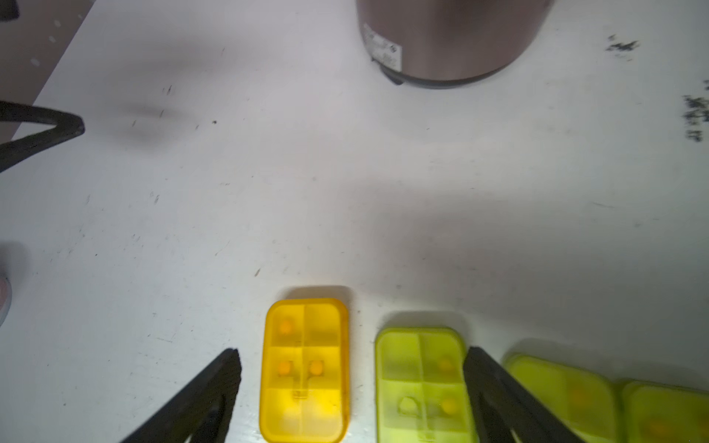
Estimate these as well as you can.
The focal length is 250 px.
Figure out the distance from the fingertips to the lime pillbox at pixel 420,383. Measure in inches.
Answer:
approx 4.7 inches
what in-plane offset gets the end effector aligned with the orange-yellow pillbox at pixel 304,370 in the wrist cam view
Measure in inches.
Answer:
1.5 inches left and 4.0 inches down.
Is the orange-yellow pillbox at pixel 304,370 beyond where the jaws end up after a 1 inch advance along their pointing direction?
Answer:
yep
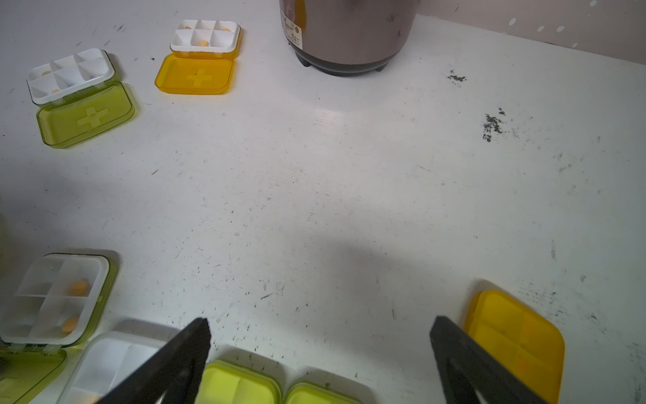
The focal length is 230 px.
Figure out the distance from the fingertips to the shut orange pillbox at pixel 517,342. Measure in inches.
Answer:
approx 7.9 inches
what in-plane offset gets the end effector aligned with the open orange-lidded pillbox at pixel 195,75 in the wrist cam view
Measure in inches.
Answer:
7.3 inches left and 3.6 inches up.
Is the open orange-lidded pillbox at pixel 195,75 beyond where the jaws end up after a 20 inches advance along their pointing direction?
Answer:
nope
